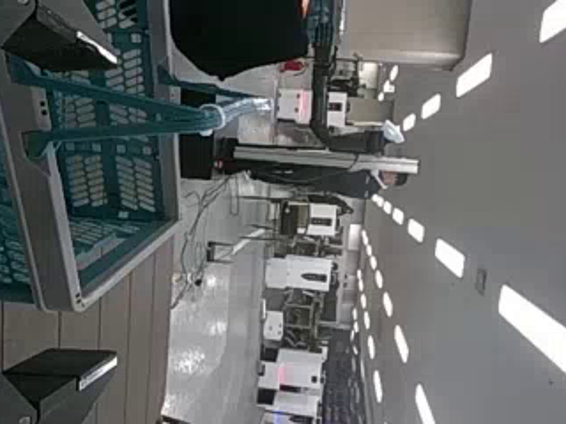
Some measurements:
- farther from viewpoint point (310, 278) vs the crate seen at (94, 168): Point (310, 278).
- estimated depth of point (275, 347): 664 cm.
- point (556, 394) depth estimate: 250 cm.
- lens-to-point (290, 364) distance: 630 cm.
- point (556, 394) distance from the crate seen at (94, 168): 320 cm.
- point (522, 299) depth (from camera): 299 cm.
